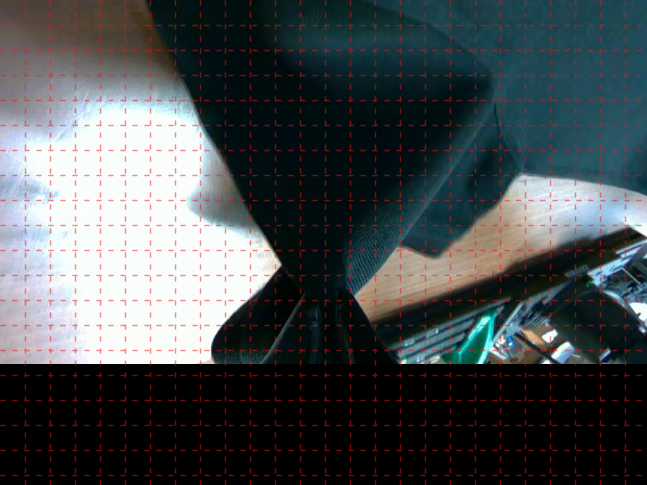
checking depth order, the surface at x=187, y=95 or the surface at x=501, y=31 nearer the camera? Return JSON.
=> {"result": "surface at x=187, y=95"}
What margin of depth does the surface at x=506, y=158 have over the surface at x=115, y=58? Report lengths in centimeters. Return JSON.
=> {"result_cm": 11.5}
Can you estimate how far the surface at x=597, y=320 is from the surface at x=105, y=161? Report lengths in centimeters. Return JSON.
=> {"result_cm": 41.7}
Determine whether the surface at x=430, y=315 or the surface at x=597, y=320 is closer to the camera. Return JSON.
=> {"result": "surface at x=430, y=315"}
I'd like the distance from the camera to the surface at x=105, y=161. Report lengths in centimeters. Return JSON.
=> {"result_cm": 10.2}
